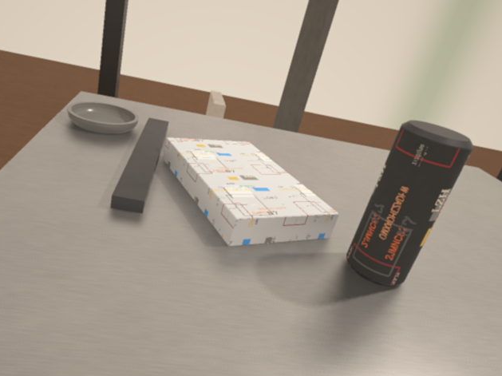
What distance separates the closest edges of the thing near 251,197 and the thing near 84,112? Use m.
0.079 m.
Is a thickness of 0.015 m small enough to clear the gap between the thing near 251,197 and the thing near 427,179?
Yes.
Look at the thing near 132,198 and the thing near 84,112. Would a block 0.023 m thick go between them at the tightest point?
No.
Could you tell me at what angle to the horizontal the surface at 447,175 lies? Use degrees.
90 deg.
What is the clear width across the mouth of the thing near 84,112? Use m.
0.085 m.
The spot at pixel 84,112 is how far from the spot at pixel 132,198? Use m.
0.267 m.
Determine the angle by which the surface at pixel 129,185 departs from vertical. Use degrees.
90 deg.
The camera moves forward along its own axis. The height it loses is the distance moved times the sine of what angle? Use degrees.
23 deg.
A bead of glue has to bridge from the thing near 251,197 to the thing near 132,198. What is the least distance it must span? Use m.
0.005 m.
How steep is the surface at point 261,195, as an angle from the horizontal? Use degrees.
0 deg.
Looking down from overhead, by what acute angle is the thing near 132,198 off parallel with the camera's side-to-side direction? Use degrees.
84 deg.
